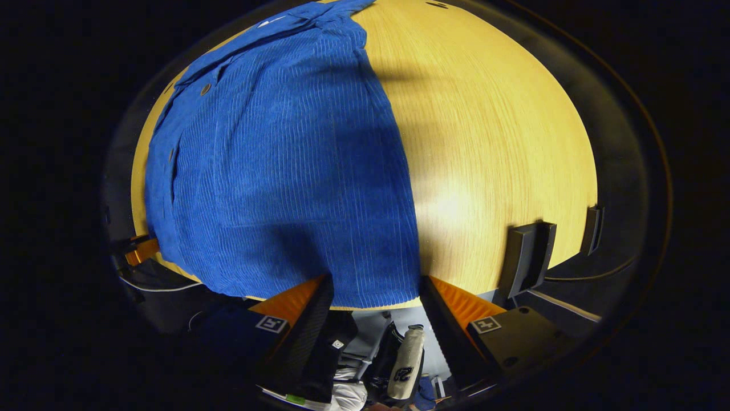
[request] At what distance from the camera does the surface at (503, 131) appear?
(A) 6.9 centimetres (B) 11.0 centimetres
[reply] B
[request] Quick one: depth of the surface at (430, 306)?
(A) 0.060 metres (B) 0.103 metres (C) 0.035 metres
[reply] B
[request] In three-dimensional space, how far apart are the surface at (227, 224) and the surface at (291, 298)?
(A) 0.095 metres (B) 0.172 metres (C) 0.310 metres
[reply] A
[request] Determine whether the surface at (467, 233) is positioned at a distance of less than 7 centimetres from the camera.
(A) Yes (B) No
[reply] B
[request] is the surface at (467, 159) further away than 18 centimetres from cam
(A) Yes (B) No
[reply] B
